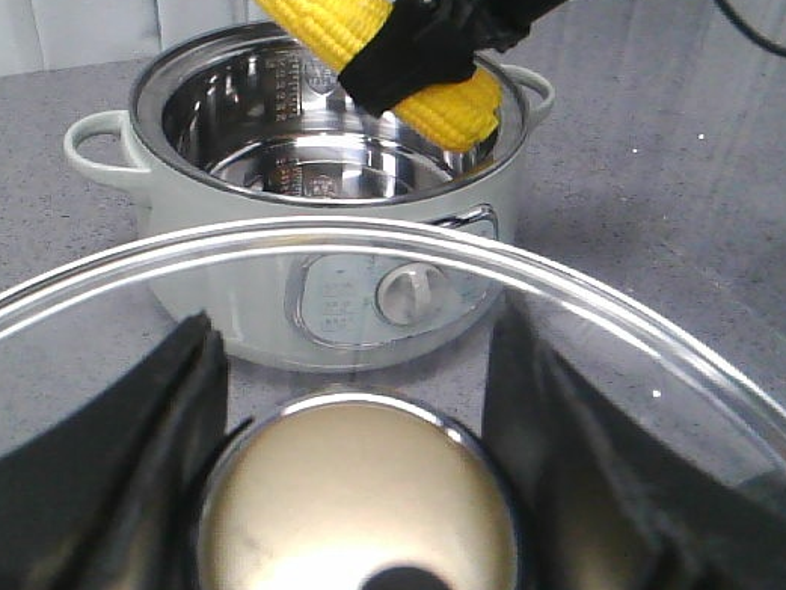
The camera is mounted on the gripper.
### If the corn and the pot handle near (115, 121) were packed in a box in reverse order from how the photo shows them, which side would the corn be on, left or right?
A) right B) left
B

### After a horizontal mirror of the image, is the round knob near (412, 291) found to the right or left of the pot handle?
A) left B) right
A

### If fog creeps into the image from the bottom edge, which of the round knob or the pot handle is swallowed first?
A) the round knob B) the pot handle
A

